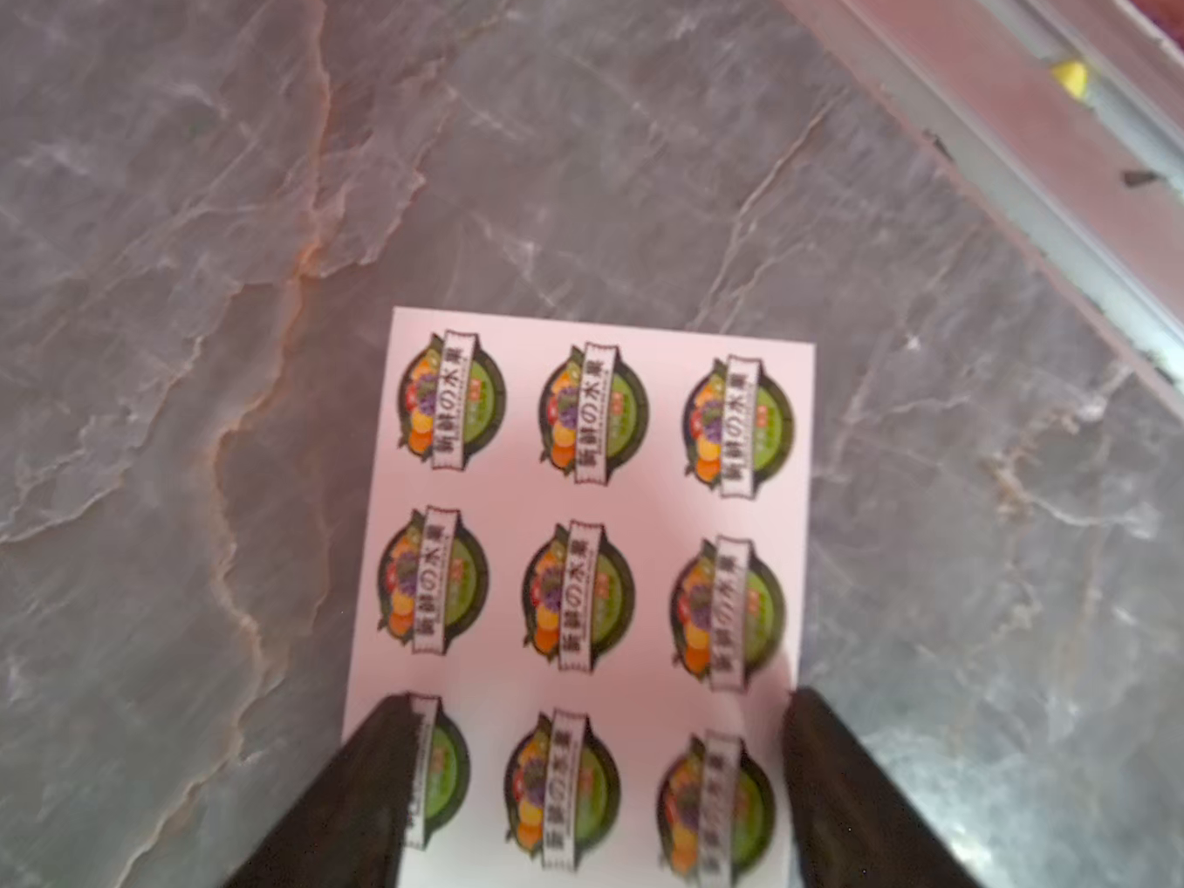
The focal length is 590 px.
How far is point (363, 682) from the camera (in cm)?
10.2
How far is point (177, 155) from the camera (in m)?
0.113
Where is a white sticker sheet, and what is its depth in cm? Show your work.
Pixel: (579, 540)
Endpoints: (356, 618), (800, 641)
Size in the image = √((800 - 356)² + (641 - 618)²) = 445 px
Real size ≈ 7.7 cm
Depth = focal length · real size / size in the image = 590 · 7.7 / 445 = 10.2 cm
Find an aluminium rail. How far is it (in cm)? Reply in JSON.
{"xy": [1122, 187], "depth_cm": 11.6}
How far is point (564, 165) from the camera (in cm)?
11.0
